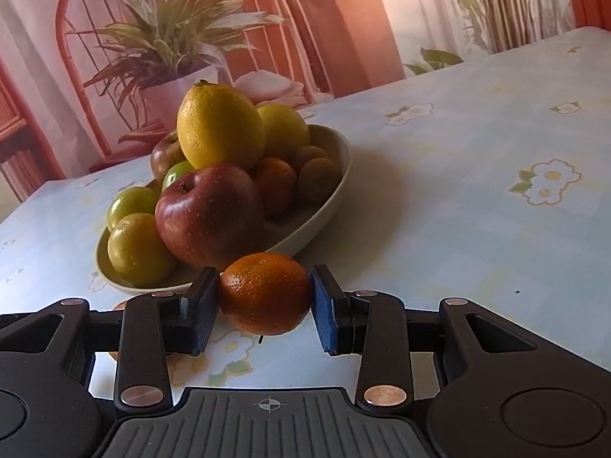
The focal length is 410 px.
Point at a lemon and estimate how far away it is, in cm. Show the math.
Position in the image: (217, 122)
Edges: (177, 124), (262, 126)
Size in the image = √((262 - 177)² + (126 - 124)²) = 85 px
True size ≈ 5.4 cm
Distance = focal length · true size / size in the image = 410 · 5.4 / 85 = 26.0 cm
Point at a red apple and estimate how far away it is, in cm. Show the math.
Position in the image: (208, 215)
Edges: (164, 242), (259, 193)
Size in the image = √((259 - 164)² + (242 - 193)²) = 107 px
True size ≈ 5.9 cm
Distance = focal length · true size / size in the image = 410 · 5.9 / 107 = 22.6 cm
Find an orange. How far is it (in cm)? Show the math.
Position in the image: (263, 289)
Edges: (265, 252), (265, 335)
Size in the image = 335 - 252 = 83 px
True size ≈ 2.6 cm
Distance = focal length · true size / size in the image = 410 · 2.6 / 83 = 12.8 cm
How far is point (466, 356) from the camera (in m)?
0.064
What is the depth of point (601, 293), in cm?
12.2
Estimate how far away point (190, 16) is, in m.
0.550
